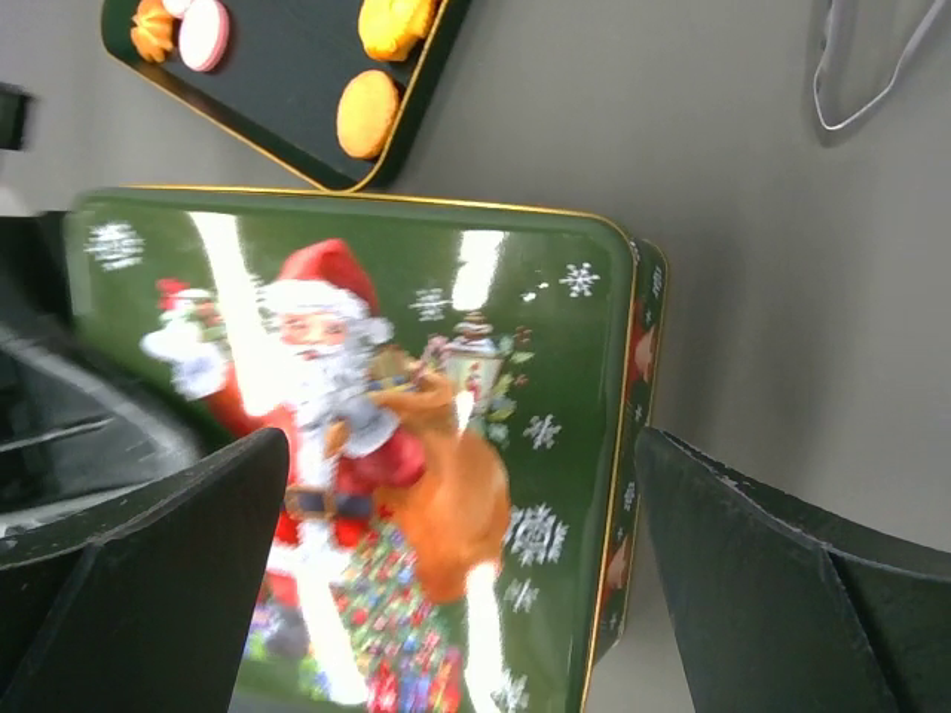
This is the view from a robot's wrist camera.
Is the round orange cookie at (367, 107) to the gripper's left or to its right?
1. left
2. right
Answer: 1. left
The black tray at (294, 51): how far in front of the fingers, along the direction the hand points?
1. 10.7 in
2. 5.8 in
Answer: 1. 10.7 in
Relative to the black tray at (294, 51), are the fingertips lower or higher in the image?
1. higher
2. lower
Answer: 2. lower
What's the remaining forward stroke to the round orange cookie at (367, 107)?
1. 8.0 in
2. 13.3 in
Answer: 1. 8.0 in
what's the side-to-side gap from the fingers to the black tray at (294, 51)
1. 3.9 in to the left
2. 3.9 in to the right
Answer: 1. 3.9 in to the left
